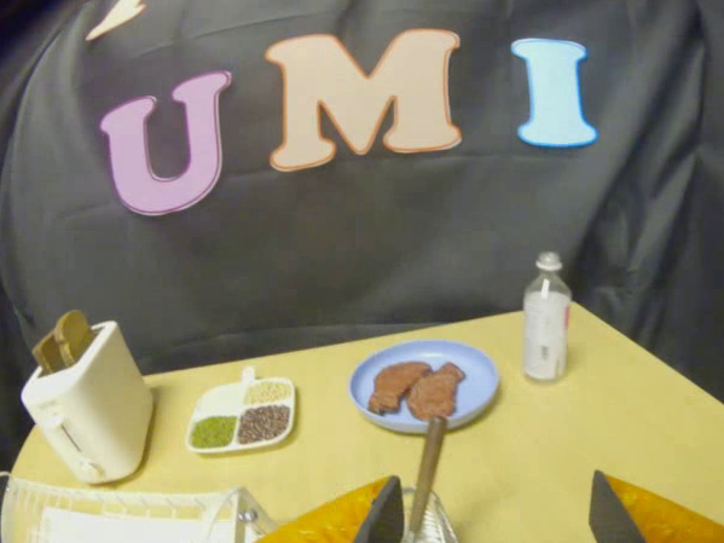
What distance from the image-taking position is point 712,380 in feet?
2.397

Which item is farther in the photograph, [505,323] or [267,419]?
[505,323]

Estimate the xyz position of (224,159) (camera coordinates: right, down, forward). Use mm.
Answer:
(-306, -272, 772)

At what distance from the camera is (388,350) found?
2.089 ft

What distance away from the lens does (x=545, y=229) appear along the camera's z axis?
824 mm

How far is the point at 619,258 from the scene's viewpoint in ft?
2.804

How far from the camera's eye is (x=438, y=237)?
0.837 metres

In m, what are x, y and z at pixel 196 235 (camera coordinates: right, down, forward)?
(-0.370, -0.101, 0.815)

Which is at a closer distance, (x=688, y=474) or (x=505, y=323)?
(x=688, y=474)

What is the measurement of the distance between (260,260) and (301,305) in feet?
0.475

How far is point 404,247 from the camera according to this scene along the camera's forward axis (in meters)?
0.843

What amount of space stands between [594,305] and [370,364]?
25.21 inches

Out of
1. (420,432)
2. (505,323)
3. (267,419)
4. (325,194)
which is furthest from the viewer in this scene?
(325,194)

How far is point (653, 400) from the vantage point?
0.398 meters

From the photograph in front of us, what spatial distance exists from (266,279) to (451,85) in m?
0.606

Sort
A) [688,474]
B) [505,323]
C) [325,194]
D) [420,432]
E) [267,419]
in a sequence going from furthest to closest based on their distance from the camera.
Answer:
[325,194]
[505,323]
[267,419]
[420,432]
[688,474]

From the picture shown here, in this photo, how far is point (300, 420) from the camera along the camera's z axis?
0.520m

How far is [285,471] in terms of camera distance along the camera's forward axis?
420 millimetres

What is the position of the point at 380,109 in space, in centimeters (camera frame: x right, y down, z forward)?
(1.0, -38.3, 76.3)

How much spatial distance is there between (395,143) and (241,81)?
38.6cm

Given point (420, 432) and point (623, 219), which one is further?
point (623, 219)

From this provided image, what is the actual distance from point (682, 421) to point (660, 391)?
0.078 metres

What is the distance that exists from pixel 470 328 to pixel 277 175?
0.528 meters
